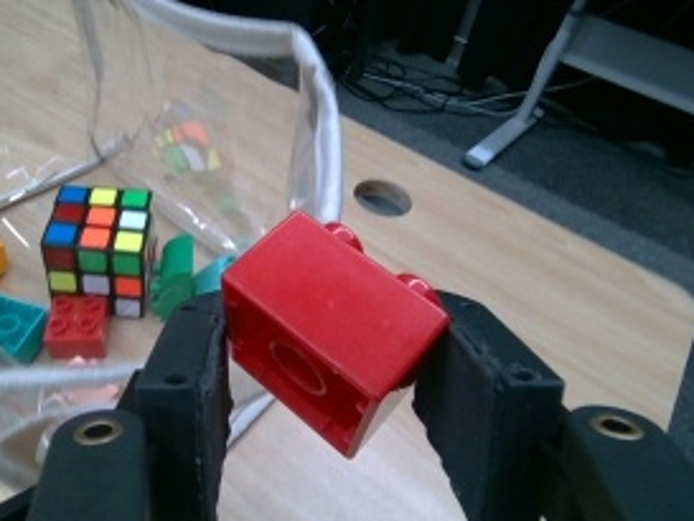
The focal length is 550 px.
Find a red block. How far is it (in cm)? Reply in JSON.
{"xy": [334, 329], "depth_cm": 8.7}
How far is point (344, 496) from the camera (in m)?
0.287
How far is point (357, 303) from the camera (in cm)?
8.9
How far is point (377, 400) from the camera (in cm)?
8.2
